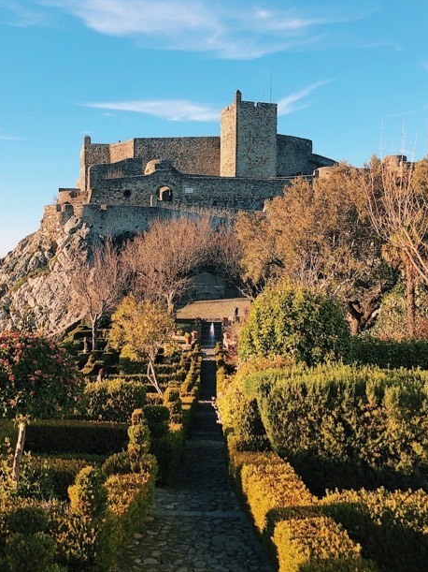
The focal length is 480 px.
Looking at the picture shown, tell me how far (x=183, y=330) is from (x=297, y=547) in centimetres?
2689

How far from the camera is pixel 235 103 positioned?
4823 cm

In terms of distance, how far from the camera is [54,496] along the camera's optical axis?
696cm

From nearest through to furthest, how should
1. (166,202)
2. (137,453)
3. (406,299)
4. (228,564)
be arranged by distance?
(228,564) < (137,453) < (406,299) < (166,202)

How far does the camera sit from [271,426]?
28.4ft

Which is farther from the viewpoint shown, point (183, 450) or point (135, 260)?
point (135, 260)

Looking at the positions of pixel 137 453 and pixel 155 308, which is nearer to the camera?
pixel 137 453

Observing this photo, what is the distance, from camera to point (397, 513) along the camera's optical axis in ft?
19.6

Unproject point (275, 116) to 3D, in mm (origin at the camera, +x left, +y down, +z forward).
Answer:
(-6183, -17246, 49108)

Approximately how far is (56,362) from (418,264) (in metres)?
14.9

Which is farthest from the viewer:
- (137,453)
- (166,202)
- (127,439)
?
(166,202)

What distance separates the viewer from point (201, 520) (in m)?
7.84

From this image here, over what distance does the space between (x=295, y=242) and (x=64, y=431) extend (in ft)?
52.5

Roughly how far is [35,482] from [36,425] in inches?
162

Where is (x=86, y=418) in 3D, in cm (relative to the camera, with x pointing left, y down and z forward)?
(329, 341, 1236)

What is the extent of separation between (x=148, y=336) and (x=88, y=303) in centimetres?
1322

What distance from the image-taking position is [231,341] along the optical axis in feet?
82.7

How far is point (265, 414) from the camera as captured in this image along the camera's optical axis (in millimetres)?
8745

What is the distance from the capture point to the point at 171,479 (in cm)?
992

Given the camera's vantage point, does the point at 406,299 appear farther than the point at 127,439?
Yes

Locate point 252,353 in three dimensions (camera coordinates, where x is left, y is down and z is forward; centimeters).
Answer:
(-100, 175, 1278)

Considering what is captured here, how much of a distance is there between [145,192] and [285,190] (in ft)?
71.7

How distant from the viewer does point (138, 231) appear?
41.8 meters
